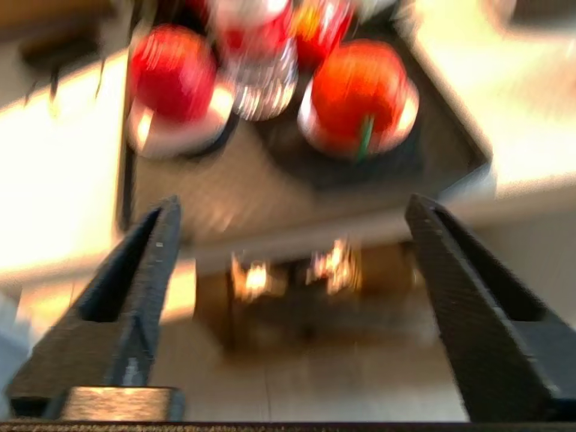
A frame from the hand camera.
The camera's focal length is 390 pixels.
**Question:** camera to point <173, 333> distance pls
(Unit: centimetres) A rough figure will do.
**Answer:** about 116 centimeters

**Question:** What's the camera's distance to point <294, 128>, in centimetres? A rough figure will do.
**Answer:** about 36 centimeters

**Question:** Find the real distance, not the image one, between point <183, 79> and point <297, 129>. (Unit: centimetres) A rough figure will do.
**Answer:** about 11 centimeters

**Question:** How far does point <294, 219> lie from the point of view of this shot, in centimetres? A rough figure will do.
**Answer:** about 32 centimeters

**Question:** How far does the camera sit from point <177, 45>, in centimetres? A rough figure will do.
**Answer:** about 31 centimeters

